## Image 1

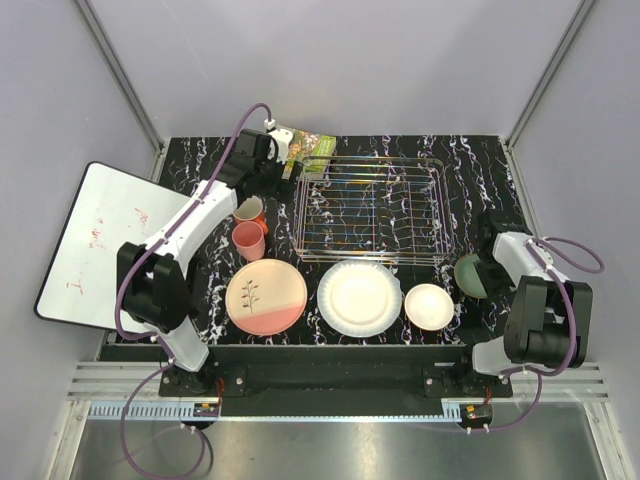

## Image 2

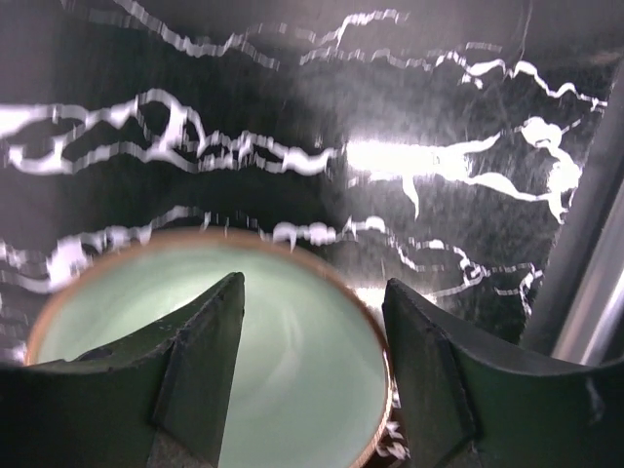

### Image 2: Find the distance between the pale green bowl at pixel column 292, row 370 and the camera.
18.1 centimetres

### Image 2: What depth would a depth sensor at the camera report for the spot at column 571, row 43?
16.1 centimetres

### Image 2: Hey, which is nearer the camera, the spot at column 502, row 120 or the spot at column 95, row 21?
the spot at column 95, row 21

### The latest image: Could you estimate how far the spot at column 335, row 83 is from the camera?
15.7 centimetres

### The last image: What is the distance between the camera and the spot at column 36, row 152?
15.4 centimetres

